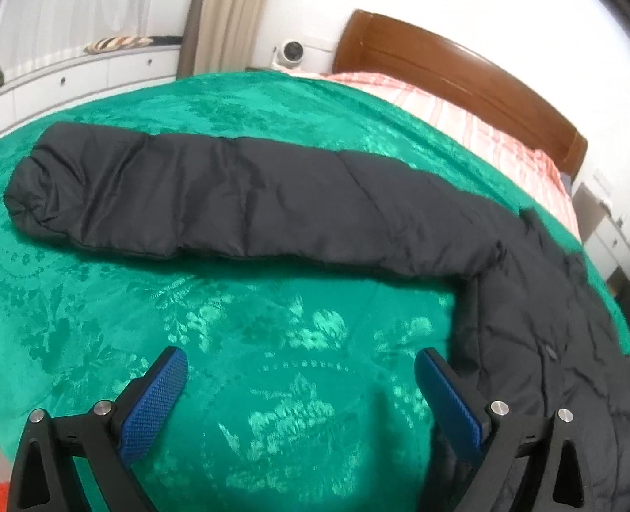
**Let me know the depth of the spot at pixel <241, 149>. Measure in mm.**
~225 millimetres.

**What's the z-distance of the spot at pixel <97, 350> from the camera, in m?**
~0.100 metres.

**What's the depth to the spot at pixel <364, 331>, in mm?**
~156 millimetres.

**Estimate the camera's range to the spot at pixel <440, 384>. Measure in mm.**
~83 millimetres.

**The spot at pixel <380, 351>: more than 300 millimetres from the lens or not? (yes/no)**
No.

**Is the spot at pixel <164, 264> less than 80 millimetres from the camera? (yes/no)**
No.

